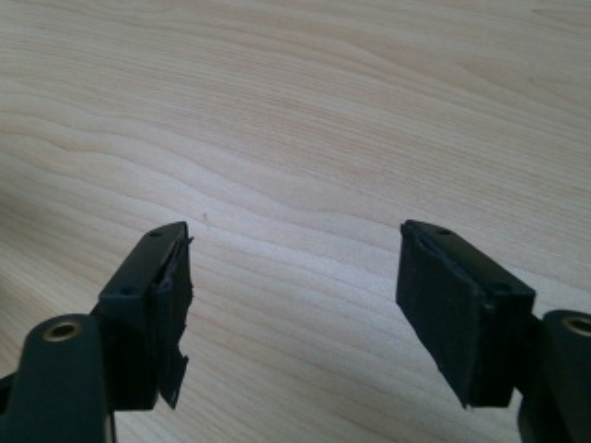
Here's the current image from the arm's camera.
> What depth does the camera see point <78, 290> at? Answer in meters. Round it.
approximately 0.17 meters
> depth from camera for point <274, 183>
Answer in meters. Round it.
approximately 0.19 meters
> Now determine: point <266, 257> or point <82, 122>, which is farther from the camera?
point <82, 122>
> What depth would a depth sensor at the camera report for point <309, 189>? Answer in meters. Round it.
approximately 0.19 meters
